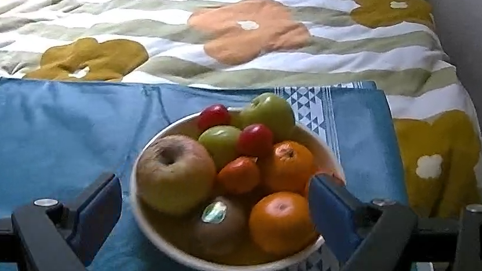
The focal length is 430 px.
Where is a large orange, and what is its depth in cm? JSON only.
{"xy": [281, 226], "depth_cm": 32.9}
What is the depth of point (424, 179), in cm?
63.2
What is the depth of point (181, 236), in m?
0.35
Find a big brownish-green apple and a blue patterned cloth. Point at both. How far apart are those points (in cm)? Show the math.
Big brownish-green apple: at (175, 174), depth: about 35.6 cm
Blue patterned cloth: at (36, 139), depth: about 47.8 cm
Gap across the image: about 17.6 cm
Depth gap = 47.8 - 35.6 = 12.2 cm
Total distance = sqrt(gap across the image^2 + depth gap^2) = sqrt(17.6^2 + 12.2^2) = 21.4 cm
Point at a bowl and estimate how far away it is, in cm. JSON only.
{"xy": [162, 229], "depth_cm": 35.3}
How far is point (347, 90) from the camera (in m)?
0.53
